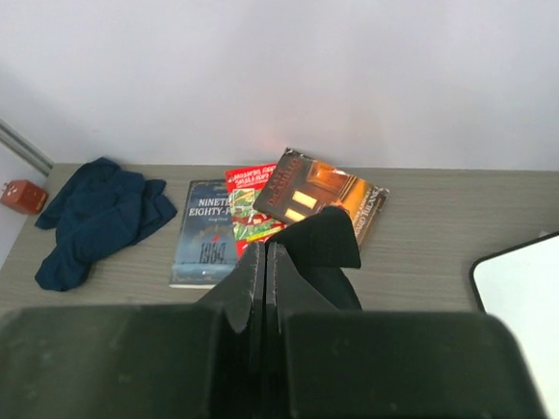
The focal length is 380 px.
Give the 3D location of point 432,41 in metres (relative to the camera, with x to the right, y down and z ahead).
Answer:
(0.184, -0.202, 0.449)

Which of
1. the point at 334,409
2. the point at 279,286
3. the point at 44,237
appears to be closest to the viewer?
the point at 334,409

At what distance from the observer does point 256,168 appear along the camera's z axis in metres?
0.70

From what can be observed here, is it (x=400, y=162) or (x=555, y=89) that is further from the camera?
(x=400, y=162)

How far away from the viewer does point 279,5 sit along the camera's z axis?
436 millimetres

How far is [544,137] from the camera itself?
0.56m

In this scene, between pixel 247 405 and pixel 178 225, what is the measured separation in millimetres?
668

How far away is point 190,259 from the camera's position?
0.66 meters

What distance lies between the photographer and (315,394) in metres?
0.03

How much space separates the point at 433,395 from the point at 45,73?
730 mm

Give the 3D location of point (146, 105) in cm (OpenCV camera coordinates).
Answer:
(-22.8, -17.7, 63.4)

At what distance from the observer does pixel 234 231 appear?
0.64 metres

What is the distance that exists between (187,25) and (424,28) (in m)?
0.29

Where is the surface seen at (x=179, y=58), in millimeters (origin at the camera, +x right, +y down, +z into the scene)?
(-142, -216, 530)

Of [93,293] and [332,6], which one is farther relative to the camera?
[93,293]

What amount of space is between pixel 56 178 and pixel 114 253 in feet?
0.90

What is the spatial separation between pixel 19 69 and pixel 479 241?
0.79 metres

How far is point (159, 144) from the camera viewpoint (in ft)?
2.40

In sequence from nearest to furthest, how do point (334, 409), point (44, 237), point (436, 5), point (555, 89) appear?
point (334, 409) < point (436, 5) < point (555, 89) < point (44, 237)

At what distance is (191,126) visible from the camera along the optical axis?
66.6 cm

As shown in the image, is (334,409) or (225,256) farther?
(225,256)

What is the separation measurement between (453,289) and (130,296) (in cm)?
53.4

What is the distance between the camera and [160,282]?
0.67 meters
